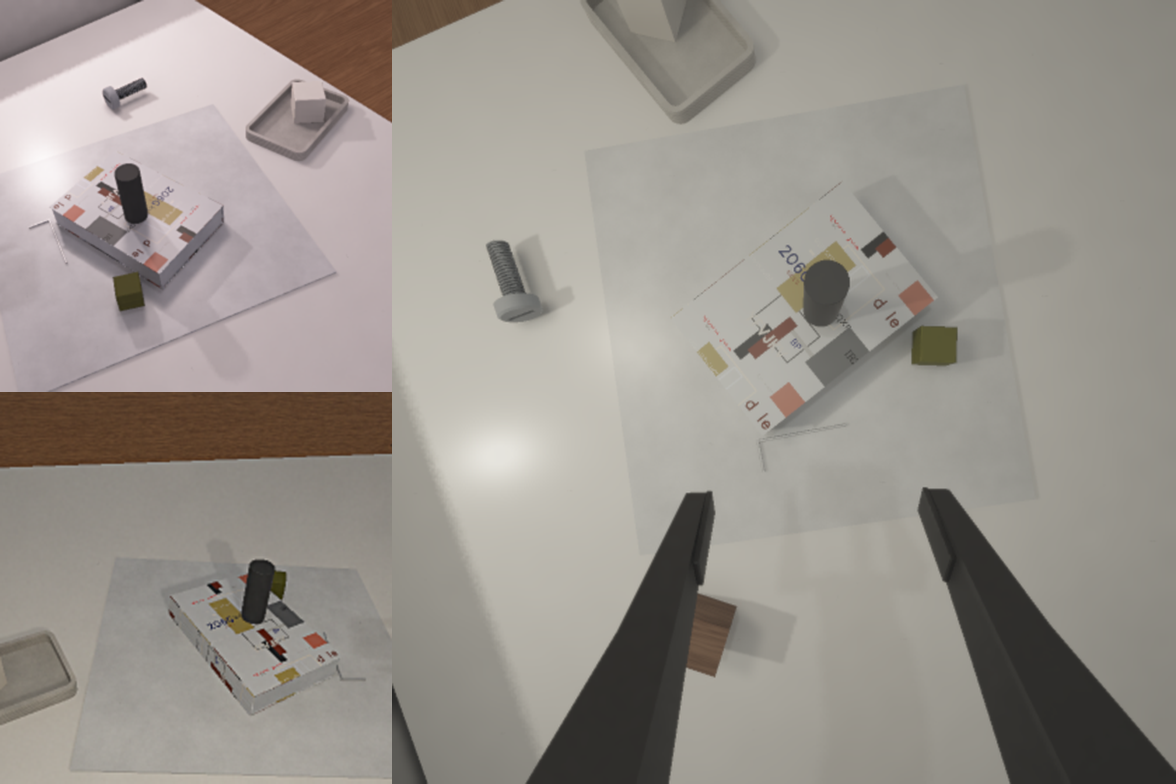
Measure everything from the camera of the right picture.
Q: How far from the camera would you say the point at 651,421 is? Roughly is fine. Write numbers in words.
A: Four hundred five millimetres.
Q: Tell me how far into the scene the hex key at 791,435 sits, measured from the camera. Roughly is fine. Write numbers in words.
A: Three hundred ninety-six millimetres.
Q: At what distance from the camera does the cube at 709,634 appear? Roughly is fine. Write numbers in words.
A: Three hundred fifty-seven millimetres.
